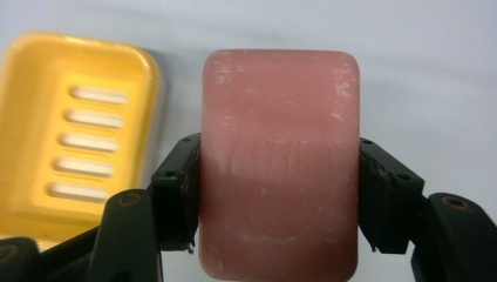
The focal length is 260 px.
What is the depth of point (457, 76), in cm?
20.8
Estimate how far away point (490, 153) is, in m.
0.203
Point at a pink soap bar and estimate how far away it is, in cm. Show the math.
Position in the image: (279, 165)
Endpoints: (200, 164), (357, 167)
Span in the image = √((357 − 200)² + (167 − 164)²) = 157 px
Physical span ≈ 4.5 cm
Depth = focal length × physical span ÷ span in the image = 260 × 4.5 ÷ 157 = 7.5 cm
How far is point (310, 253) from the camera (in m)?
0.071
